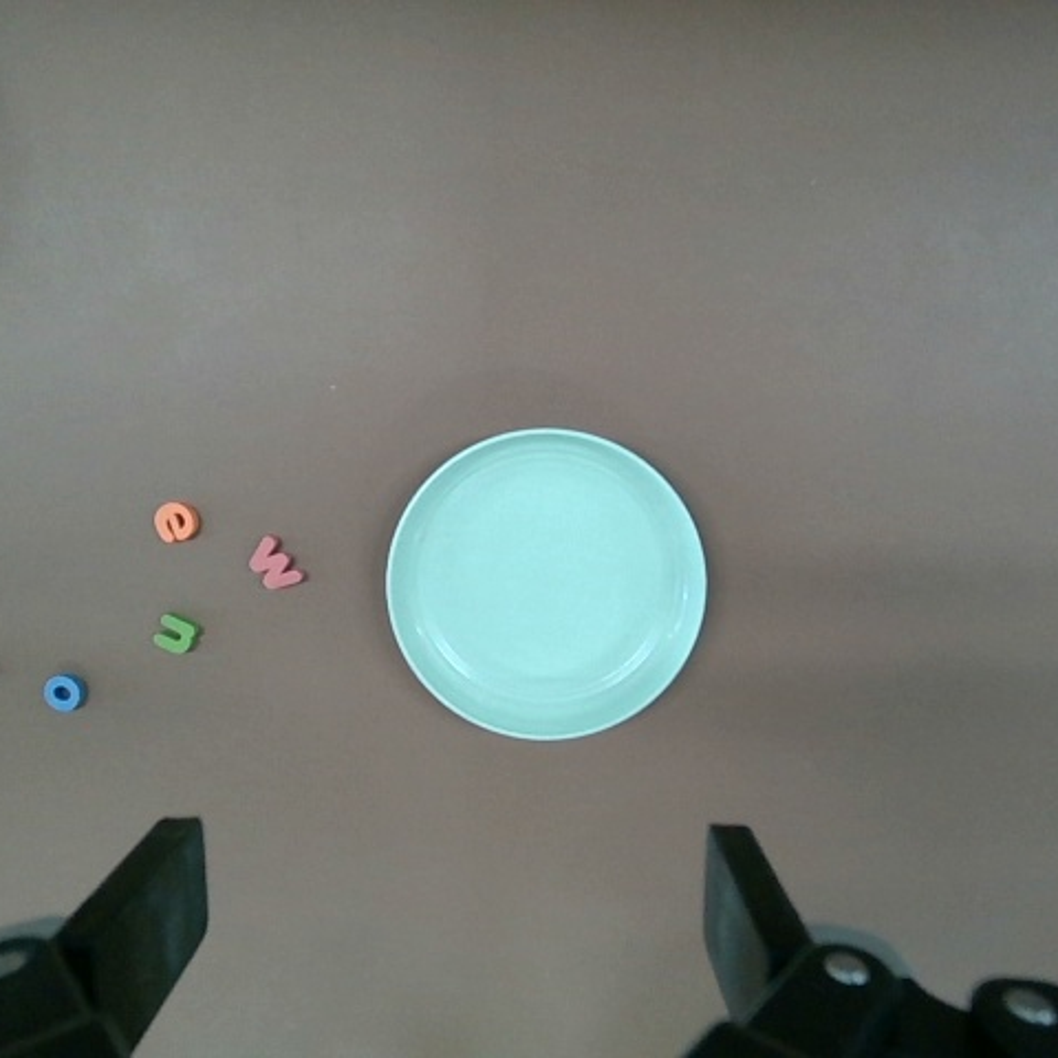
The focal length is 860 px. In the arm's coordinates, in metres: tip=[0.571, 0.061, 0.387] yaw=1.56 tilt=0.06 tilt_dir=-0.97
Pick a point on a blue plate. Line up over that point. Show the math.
Blue plate: pixel (545, 567)
Going straight down, the gripper lands at: (523, 536)
Gap right in the image ≈ 0.014 m
Gap up in the image ≈ -0.020 m
Image right, in the arm's axes = (cos(yaw), sin(yaw)) = (cos(1.56), sin(1.56)) = (0.011, 1.000)
Image up, in the arm's axes = (-sin(yaw), cos(yaw)) = (-1.000, 0.011)
Move = gap right × image right + gap up × image up = 0.014 × (0.011, 1.000) + (-0.020) × (-1.000, 0.011) = (0.020, 0.014) m
New position = tip + move = (0.571, 0.061) + (0.020, 0.014) = (0.591, 0.075) m
Length of the move = √(0.020² + 0.014²) = 0.024 m
Lined up already (within 0.02 m)? 0.024 ≥ 0.02, so no
